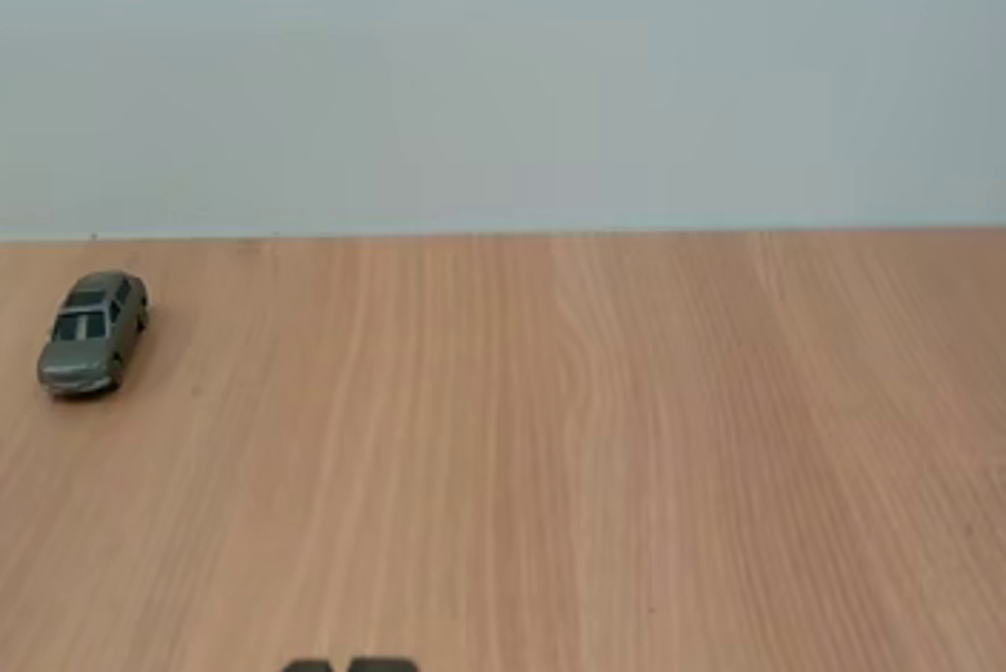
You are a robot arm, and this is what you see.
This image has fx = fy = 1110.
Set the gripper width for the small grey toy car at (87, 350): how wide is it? 27 millimeters
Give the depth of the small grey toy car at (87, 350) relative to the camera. 385 millimeters
